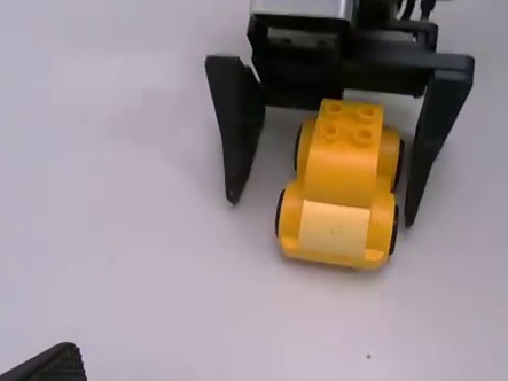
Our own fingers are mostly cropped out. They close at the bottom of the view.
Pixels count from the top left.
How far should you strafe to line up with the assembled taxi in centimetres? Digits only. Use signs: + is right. +1.9
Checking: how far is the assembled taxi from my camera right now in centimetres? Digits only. 20.6
